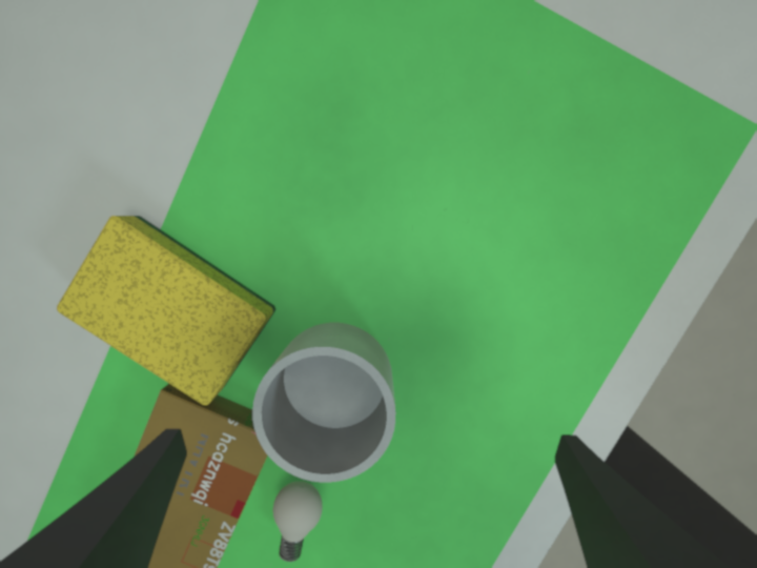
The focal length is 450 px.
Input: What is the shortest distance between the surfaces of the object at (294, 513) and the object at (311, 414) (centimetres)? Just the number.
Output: 3
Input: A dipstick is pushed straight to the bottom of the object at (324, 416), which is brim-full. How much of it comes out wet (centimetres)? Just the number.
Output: 5
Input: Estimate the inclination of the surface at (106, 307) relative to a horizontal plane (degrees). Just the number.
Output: 0
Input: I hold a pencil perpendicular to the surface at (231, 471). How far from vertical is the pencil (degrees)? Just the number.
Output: 0
